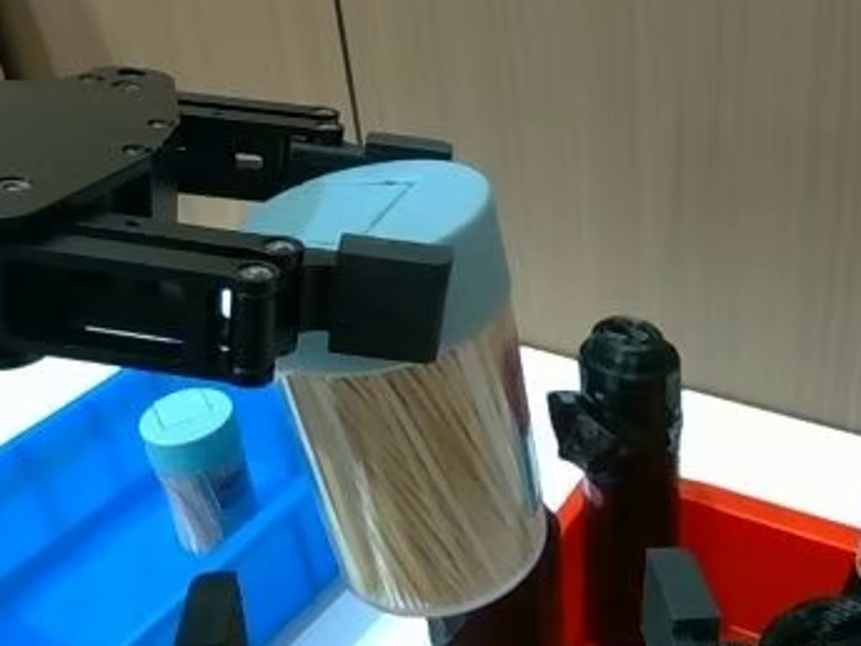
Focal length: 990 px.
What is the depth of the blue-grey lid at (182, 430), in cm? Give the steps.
Actual size ≈ 4.8 cm
Endpoints: (142, 434), (236, 426)
Size in pixels = √((236 - 142)² + (434 - 426)²) = 94 px
Depth = focal length × actual size / size in pixels = 990 × 4.8 / 94 = 50.6 cm
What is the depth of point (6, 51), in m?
0.91
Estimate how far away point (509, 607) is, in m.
0.30
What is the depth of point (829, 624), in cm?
25.9
